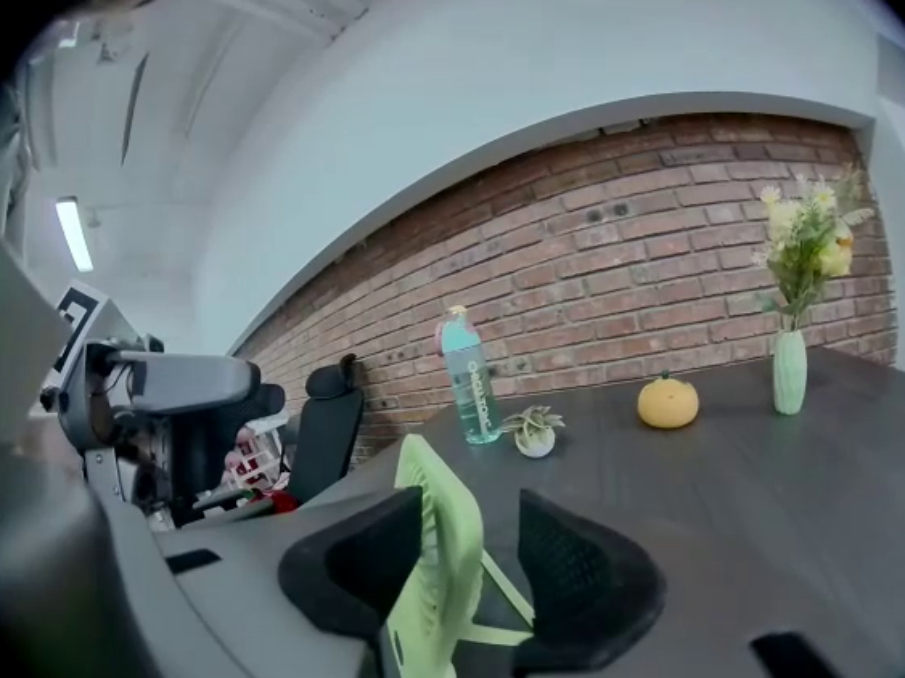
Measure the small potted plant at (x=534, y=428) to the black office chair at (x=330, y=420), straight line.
Estimated: 83.3 cm.
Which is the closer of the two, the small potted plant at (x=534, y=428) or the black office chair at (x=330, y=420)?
The small potted plant is in front.
